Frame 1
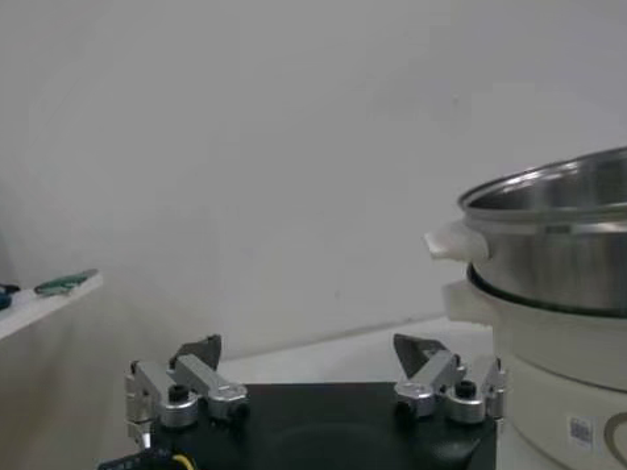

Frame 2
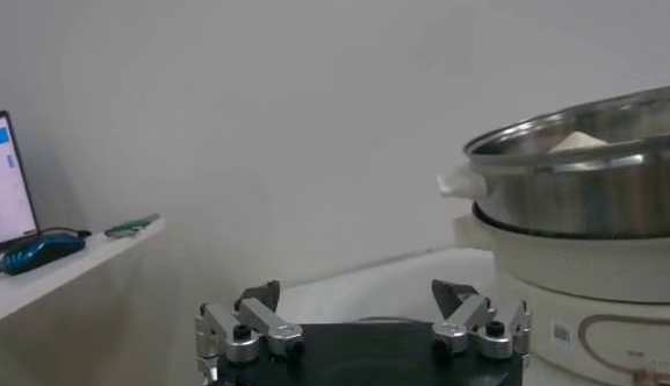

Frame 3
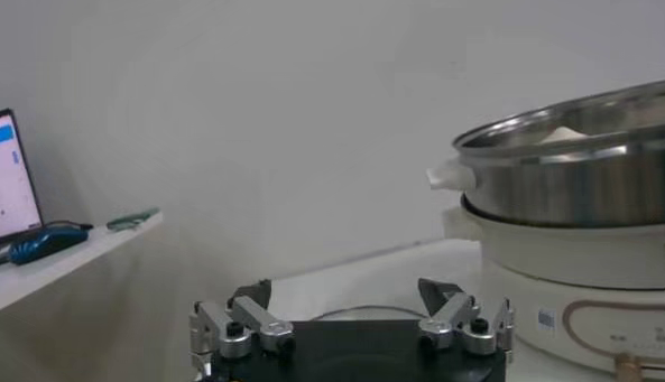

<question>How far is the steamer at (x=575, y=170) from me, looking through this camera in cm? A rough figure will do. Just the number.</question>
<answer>29</answer>
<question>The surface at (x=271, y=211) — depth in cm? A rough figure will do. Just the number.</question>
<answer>76</answer>
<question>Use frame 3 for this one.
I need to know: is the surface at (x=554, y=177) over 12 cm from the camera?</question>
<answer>Yes</answer>
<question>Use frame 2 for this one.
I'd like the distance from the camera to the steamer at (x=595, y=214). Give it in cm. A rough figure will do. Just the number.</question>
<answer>29</answer>
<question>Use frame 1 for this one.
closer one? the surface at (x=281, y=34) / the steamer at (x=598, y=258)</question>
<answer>steamer at (x=598, y=258)</answer>
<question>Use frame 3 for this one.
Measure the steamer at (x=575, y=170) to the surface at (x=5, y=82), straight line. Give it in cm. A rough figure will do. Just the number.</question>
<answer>100</answer>
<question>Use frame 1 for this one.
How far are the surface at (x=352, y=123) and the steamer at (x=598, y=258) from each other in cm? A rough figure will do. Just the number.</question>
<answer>45</answer>
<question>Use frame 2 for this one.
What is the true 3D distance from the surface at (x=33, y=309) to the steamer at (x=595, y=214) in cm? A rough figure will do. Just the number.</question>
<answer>109</answer>
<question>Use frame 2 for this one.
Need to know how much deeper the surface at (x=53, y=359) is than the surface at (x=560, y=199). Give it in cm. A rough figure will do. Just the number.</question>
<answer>58</answer>
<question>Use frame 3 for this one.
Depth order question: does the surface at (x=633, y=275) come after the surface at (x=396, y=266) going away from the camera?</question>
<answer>No</answer>
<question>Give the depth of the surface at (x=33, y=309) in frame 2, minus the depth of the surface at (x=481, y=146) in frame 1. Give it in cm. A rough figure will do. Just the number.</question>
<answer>19</answer>
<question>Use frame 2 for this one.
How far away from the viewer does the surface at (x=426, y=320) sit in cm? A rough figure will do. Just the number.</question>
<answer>52</answer>
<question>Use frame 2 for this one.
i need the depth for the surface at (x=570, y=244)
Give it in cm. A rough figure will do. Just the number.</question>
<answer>31</answer>
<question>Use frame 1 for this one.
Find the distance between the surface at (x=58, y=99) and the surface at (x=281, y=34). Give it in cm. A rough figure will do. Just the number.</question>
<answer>39</answer>
